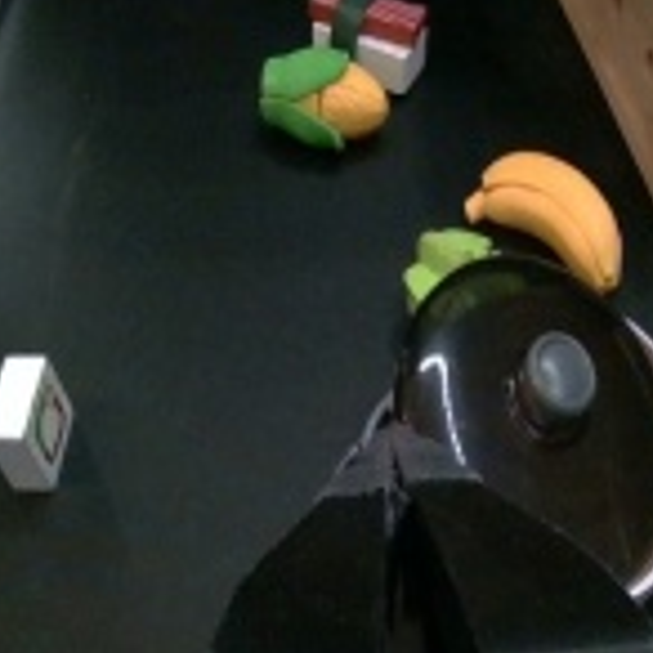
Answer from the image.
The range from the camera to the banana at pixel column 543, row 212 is 392 mm.
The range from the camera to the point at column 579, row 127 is 471 mm.
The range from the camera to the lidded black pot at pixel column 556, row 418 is 270 mm.
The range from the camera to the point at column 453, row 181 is 453 mm.
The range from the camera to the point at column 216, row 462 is 358 mm.
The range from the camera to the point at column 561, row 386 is 270 mm.
